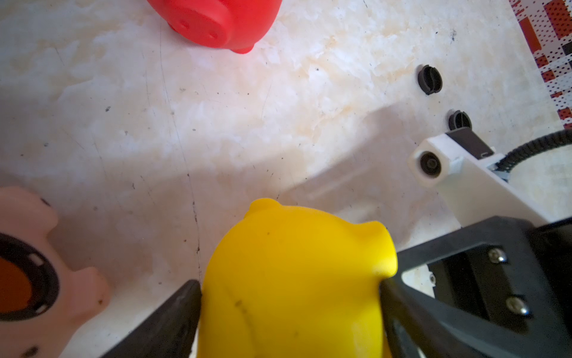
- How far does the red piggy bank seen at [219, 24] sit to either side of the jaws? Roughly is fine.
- Roughly 4 centimetres left for the red piggy bank seen at [219, 24].
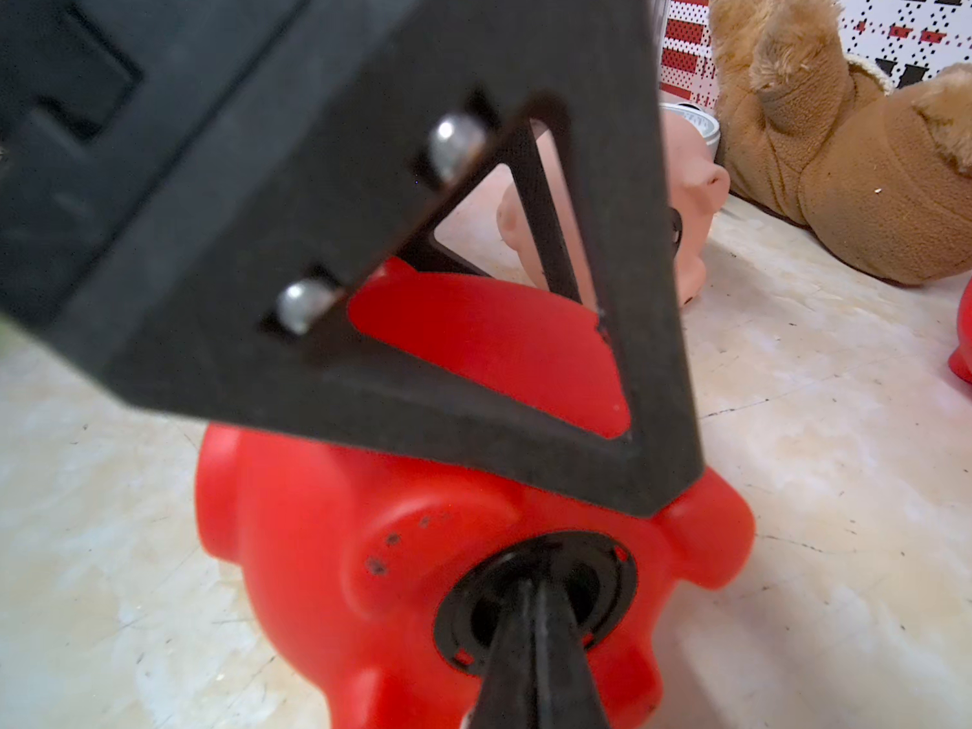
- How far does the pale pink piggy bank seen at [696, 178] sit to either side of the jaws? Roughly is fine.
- Roughly 8 centimetres right for the pale pink piggy bank seen at [696, 178].
